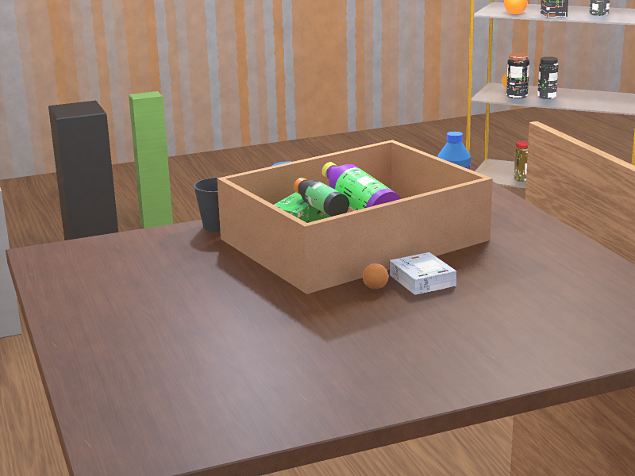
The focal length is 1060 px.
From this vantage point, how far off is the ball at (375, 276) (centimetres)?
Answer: 174
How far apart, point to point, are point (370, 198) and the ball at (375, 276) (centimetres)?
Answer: 15
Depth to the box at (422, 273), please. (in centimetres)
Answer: 175
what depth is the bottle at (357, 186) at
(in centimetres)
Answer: 185
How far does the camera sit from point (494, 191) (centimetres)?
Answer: 220
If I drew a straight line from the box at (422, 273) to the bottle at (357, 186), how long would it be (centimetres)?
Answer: 21
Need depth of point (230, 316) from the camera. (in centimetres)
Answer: 168
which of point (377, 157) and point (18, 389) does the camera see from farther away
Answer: point (18, 389)
